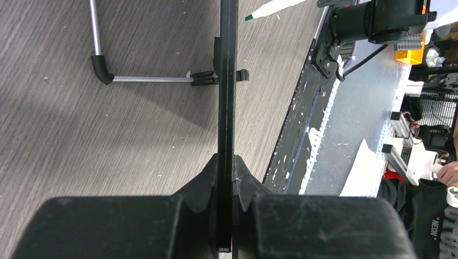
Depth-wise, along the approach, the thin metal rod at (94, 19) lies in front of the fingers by 12.0 centimeters.
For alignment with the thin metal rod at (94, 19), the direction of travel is left.
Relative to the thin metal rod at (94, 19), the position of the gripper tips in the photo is lower.
